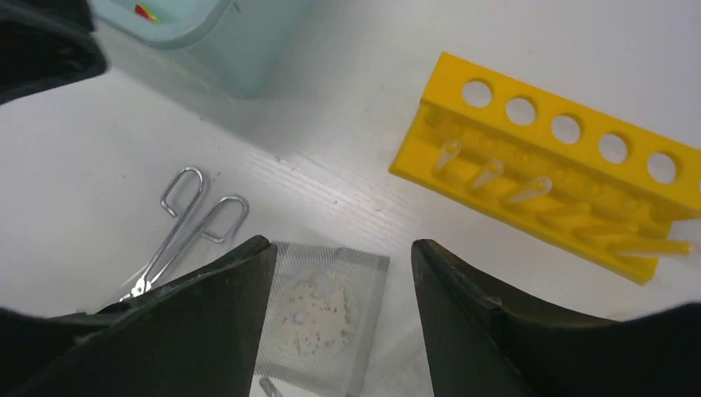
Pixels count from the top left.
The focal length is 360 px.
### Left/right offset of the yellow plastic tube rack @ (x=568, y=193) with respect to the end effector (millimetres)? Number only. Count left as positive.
-191

